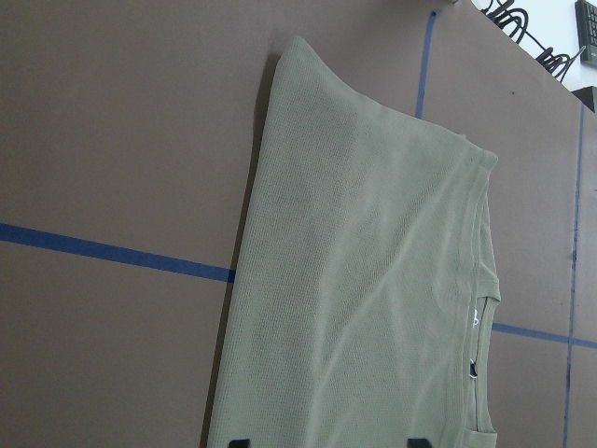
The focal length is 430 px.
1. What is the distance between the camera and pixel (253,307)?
34.3 cm
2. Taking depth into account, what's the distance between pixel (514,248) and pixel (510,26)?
37.6 cm
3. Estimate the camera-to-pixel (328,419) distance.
38.2 cm
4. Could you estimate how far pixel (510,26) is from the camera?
69.9 cm
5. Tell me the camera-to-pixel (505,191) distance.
57.6 cm
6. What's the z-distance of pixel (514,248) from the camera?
58.3 cm
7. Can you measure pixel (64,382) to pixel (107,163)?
14.1 cm
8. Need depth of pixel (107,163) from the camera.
28.9 cm
